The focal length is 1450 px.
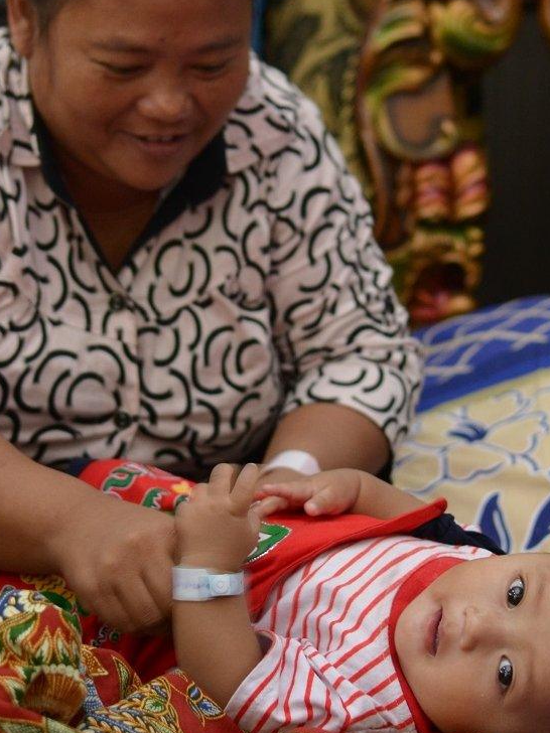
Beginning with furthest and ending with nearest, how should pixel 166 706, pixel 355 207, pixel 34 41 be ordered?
pixel 355 207 > pixel 34 41 > pixel 166 706

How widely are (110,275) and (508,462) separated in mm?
581

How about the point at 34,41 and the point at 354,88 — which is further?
the point at 354,88

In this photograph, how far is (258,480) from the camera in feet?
4.16

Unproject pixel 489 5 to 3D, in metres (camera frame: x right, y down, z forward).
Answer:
(0.31, -0.52, 2.10)

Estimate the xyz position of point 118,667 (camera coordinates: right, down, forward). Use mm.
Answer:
(-117, 225, 1081)

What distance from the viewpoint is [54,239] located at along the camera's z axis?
1388 millimetres

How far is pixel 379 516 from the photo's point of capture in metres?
1.33

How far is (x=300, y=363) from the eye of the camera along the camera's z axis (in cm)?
154

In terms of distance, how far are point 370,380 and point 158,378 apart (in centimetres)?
23

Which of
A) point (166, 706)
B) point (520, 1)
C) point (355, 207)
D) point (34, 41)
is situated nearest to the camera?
point (166, 706)

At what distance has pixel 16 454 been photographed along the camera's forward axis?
1209 millimetres

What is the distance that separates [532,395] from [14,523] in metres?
0.88

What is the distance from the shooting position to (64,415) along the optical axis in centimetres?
140

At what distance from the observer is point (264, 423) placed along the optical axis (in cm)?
151

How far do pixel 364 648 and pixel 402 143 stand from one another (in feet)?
3.79

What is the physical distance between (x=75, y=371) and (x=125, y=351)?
0.18ft

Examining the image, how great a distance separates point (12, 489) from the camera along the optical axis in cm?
117

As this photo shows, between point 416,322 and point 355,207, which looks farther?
point 416,322

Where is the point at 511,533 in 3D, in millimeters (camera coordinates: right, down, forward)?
(265, 187, 1622)

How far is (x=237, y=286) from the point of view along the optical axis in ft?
4.81

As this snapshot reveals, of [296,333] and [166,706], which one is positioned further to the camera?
[296,333]

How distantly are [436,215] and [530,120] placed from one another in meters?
0.95
